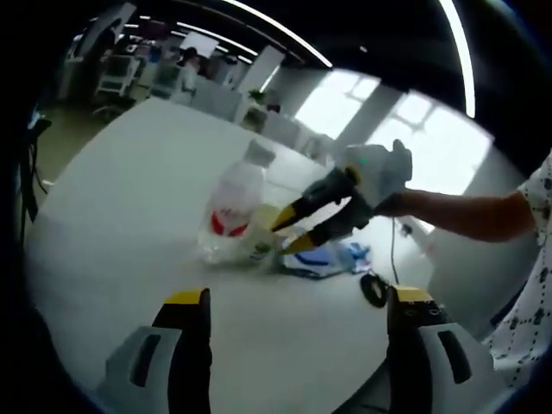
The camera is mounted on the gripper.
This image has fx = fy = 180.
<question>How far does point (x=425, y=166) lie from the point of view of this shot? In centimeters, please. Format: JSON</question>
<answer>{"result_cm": 202.2}</answer>
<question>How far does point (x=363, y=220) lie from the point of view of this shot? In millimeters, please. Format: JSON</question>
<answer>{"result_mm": 228}</answer>
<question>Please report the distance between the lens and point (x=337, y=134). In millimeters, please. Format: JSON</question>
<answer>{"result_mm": 3242}</answer>
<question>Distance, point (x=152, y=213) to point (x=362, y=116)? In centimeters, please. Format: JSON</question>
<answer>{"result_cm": 352.5}</answer>
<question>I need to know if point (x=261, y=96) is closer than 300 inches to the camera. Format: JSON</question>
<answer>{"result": true}</answer>
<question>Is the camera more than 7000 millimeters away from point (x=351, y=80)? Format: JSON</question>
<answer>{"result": false}</answer>
